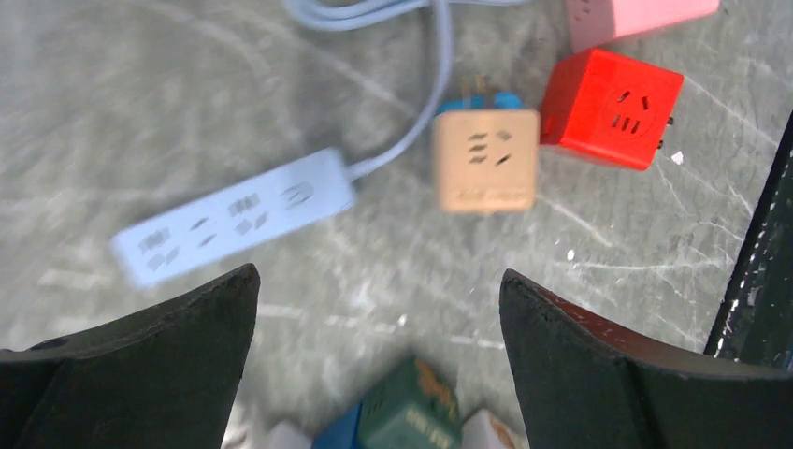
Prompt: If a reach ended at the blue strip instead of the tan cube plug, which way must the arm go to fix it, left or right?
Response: right

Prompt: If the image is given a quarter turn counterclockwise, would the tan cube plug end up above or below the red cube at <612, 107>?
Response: below

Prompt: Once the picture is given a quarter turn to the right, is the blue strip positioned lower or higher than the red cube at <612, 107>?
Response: higher

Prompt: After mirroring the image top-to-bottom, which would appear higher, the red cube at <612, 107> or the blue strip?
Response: the blue strip

